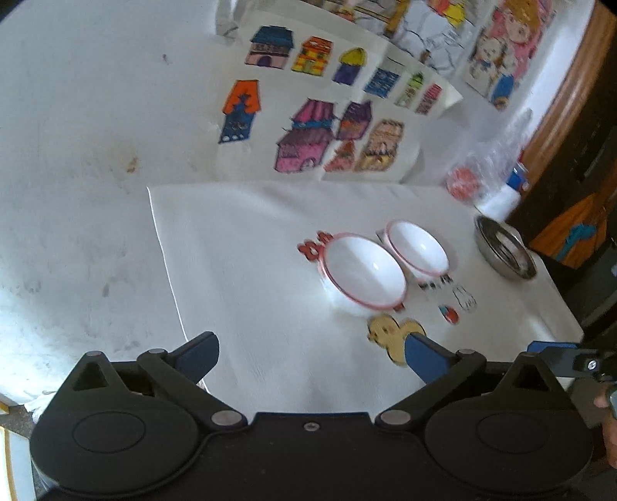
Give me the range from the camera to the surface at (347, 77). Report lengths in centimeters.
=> 30.0 cm
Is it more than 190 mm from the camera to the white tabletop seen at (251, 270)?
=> yep
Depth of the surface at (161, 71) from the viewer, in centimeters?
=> 19.9 cm
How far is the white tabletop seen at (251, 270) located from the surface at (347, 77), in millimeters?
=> 260 mm
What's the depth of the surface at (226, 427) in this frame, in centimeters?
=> 5.6 cm
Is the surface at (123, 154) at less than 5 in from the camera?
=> nope
